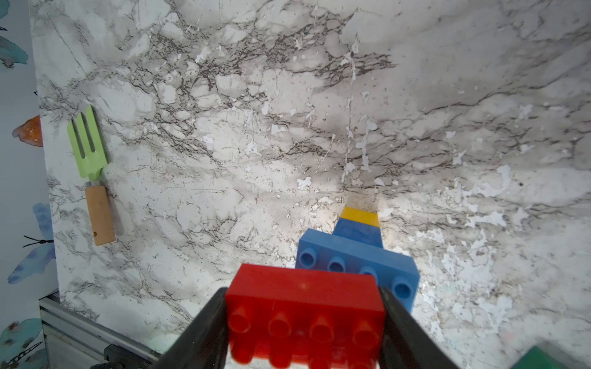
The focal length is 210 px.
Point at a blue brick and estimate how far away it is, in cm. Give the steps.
Pixel: (331, 252)
Opposite edges: (298, 241), (417, 287)
Span in pixels = √((417 − 298)² + (287 − 241)²) = 128 px
True span ≈ 5.9 cm
Depth = focal length × true span / span in pixels = 210 × 5.9 / 128 = 9.7 cm
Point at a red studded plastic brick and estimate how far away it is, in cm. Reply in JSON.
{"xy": [304, 317], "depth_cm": 7.1}
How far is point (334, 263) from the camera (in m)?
0.10
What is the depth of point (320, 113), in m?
0.20
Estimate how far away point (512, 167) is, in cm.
16.1
